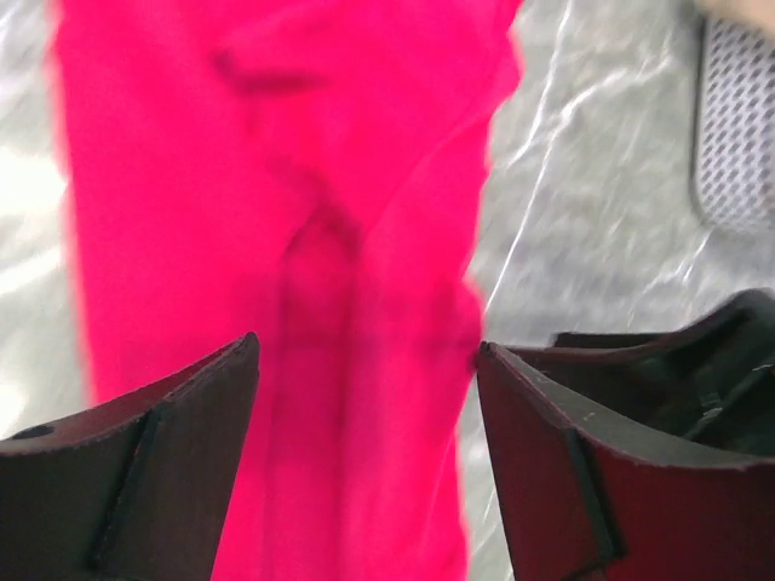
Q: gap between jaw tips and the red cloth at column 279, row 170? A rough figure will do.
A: The gap is 5 inches.
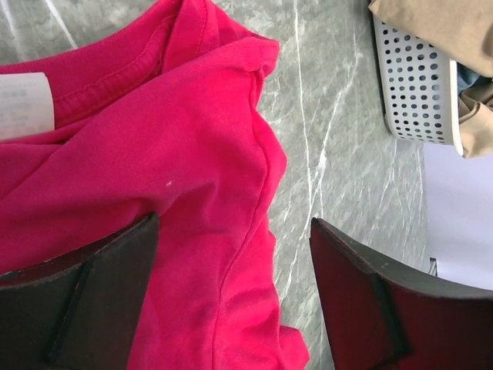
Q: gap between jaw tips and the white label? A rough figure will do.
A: The gap is 4 inches.
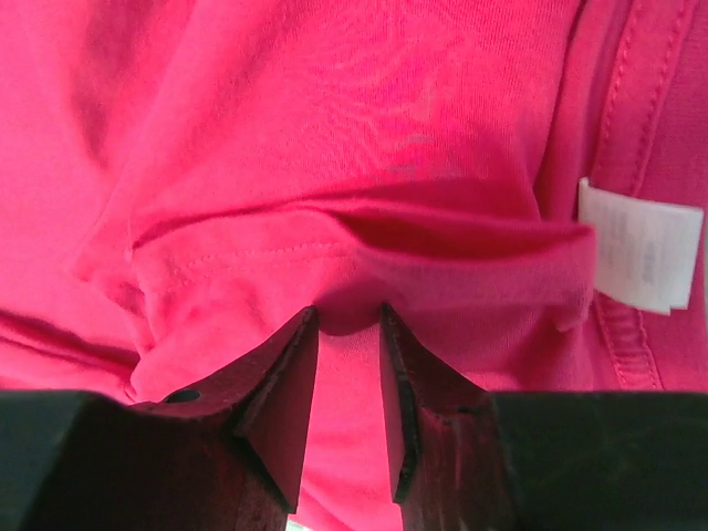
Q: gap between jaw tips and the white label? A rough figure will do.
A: The gap is 4 inches.
